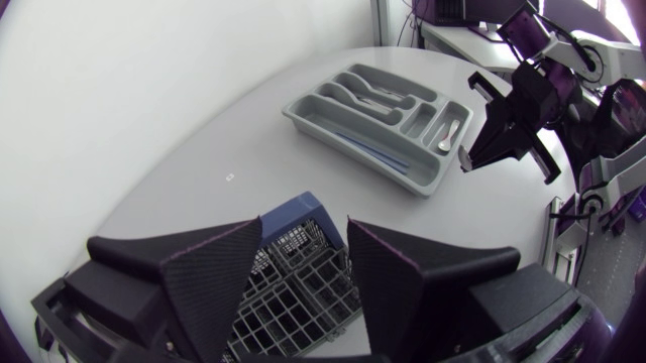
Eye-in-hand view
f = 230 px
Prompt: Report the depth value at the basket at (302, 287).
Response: Roughly 0.194 m.

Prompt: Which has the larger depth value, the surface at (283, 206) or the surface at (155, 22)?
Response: The surface at (155, 22).

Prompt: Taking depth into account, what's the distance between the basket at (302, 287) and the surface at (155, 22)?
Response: Roughly 0.663 m.

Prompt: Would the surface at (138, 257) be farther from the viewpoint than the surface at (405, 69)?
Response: No.

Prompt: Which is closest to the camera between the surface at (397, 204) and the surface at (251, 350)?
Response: The surface at (251, 350).

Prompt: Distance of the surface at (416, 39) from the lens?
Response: Roughly 1.233 m.

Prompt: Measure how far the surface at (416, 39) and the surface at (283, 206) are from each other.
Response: Roughly 1.539 m.

